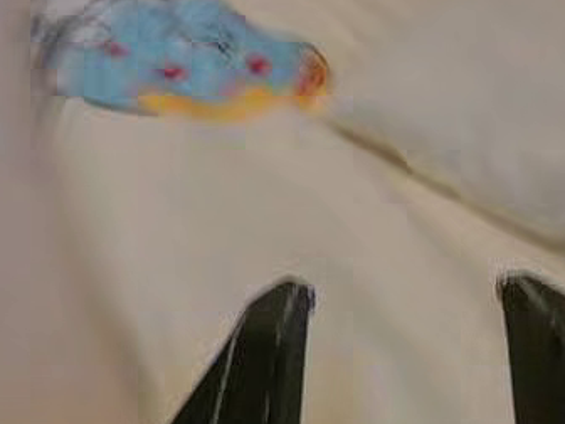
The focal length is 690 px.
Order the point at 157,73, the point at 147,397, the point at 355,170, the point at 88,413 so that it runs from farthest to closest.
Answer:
the point at 157,73 → the point at 355,170 → the point at 88,413 → the point at 147,397

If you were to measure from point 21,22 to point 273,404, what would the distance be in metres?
0.43

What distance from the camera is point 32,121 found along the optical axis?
365 mm

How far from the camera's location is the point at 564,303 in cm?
9.1

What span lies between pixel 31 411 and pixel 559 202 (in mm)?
210

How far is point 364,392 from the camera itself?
0.21m

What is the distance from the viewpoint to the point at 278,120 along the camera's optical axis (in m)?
0.32

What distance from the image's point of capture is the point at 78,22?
1.213ft

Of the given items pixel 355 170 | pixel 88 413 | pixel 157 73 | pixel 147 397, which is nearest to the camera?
pixel 147 397

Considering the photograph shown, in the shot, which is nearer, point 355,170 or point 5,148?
point 355,170

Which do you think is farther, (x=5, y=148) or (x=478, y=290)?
(x=5, y=148)

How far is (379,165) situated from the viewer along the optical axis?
0.30 meters

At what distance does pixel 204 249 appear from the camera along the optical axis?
0.25 meters

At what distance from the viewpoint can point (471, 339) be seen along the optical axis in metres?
0.23

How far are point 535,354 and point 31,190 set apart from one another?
0.28 meters

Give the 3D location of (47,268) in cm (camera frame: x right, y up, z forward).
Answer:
(-9.3, -2.3, 29.0)

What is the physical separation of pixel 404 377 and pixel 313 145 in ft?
0.41

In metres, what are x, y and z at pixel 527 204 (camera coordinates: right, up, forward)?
(0.101, 0.003, 0.275)

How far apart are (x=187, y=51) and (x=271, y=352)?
0.944 ft

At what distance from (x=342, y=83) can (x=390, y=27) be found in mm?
77

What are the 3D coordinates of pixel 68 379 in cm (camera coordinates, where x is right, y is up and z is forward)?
(-7.4, -5.9, 25.1)

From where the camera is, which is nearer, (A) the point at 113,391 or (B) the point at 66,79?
(A) the point at 113,391

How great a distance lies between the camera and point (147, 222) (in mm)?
261
